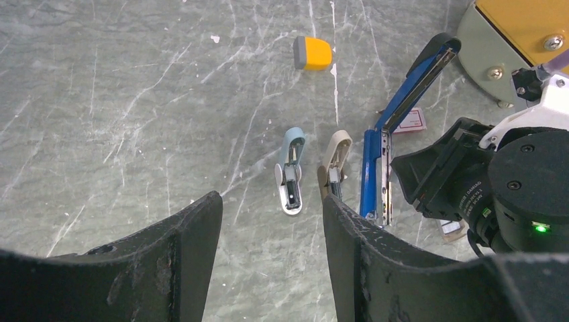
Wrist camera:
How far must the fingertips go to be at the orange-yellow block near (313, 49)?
31.9 cm
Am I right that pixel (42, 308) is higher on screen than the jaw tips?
no
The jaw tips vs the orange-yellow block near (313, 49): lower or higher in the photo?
lower
